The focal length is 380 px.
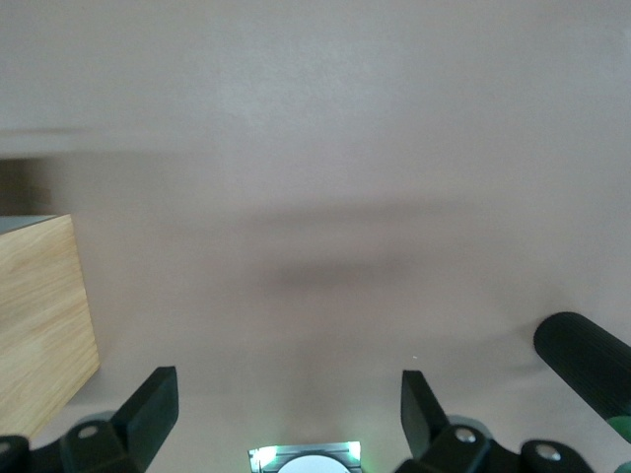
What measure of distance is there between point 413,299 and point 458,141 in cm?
24.2

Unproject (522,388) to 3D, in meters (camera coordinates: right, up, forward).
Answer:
(0.342, -0.253, 0.635)

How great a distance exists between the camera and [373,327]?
0.601 metres

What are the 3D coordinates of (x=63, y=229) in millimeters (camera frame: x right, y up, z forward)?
(-357, 13, 530)

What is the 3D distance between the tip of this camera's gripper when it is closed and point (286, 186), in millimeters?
404

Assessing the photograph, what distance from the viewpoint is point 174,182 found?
1.773ft

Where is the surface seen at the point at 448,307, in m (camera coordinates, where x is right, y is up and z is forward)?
(0.203, -0.109, 0.594)

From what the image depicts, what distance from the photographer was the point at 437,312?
0.596 m

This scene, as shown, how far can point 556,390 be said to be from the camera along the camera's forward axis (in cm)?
63.7

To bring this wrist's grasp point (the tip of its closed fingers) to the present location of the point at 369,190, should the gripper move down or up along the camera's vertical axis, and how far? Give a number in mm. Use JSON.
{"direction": "up", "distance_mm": 127}

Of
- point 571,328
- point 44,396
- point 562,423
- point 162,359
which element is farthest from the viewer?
point 562,423

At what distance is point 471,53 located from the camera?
1.642ft

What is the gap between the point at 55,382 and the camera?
515 millimetres

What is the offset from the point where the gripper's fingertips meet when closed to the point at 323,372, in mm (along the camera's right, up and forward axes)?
(20, -161, 459)

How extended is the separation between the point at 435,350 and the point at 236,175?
41.3 cm

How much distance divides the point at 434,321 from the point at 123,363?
50.4cm

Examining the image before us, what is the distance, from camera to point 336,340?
607mm

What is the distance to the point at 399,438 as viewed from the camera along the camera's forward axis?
66.0 cm

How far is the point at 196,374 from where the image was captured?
0.621 meters

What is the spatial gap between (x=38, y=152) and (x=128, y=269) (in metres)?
0.203

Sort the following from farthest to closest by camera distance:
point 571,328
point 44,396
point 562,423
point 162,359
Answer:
1. point 562,423
2. point 162,359
3. point 571,328
4. point 44,396

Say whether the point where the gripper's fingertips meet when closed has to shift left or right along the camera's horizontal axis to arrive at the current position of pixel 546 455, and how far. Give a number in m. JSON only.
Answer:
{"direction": "right", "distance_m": 0.068}

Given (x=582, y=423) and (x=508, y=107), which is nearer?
(x=508, y=107)

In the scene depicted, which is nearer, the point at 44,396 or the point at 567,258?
the point at 44,396

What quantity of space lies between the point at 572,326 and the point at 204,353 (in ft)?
1.844

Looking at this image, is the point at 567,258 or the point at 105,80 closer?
the point at 105,80

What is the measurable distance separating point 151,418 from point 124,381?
59.1 cm
